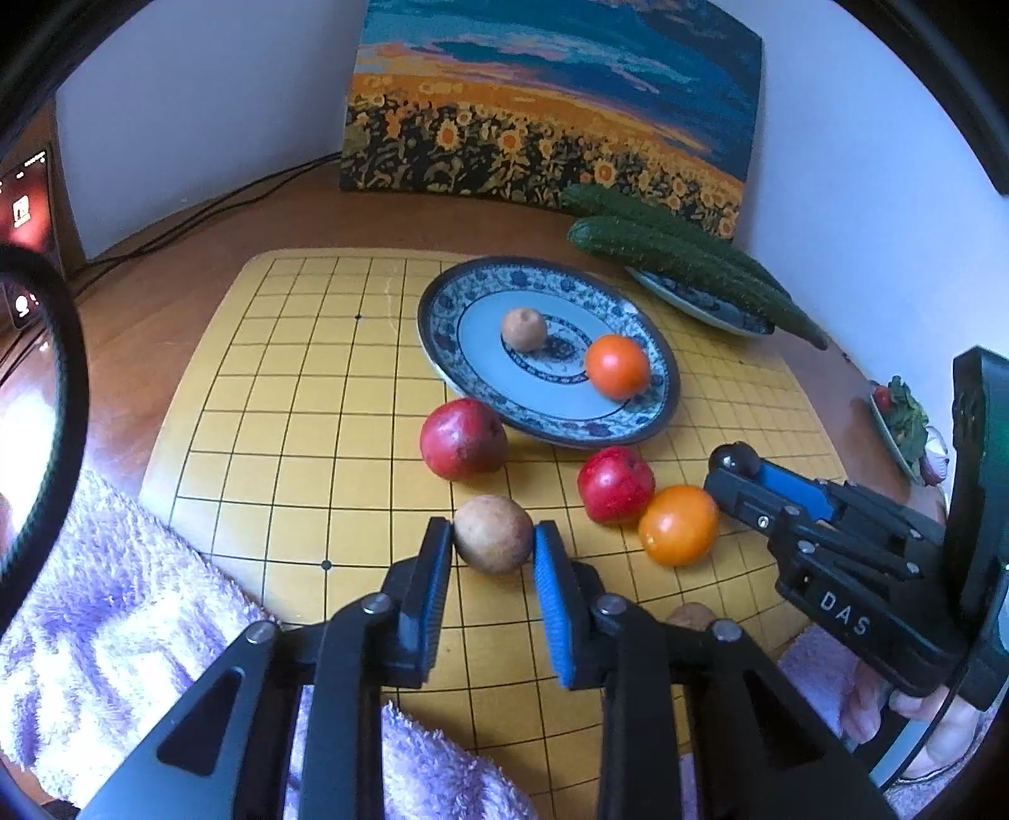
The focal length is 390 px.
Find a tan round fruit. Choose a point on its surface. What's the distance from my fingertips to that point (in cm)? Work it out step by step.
Where the fingertips would meet: at (487, 530), depth ≈ 13.1 cm
Tan round fruit: at (492, 525), depth ≈ 11.1 cm
Forward = object depth − fingertip depth = 11.1 − 13.1 = -2.0 cm
Right of the fingertips ≈ 0.2 cm
Down from the fingertips ≈ -0.7 cm
Straight-line distance = √(forward² + right² + down²) = √((-2.0)² + 0.2² + (-0.7)²) = 2.1 cm
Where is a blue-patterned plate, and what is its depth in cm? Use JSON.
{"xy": [541, 394], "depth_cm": 18.3}
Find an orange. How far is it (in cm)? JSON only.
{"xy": [678, 528], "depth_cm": 12.9}
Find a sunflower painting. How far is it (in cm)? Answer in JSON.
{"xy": [516, 101], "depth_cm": 27.9}
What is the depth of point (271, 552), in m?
0.12
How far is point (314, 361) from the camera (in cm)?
17.4
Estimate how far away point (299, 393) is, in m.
0.16
